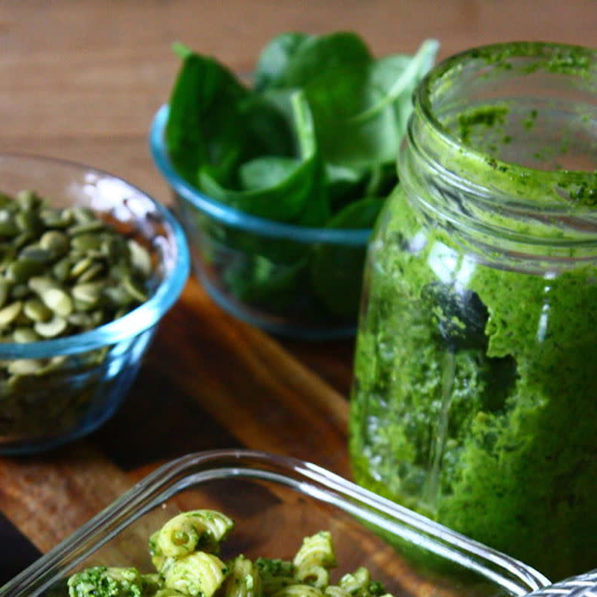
how far is it the blue-tinged glass bowl at (269, 262) to the glass bowl of spinach at (285, 173)
3.5 centimeters.

how far away is the point at (592, 379) from the camera in this shot
61.4 centimeters.

Depth estimate for the glass bowl of spinach at (285, 173), please.
77.7 centimeters.

Distance of the blue-tinged glass bowl at (269, 262) from the lens?
77.2 centimeters.

120 centimeters: is the point at (196, 379) farther than that from the camera?
No.

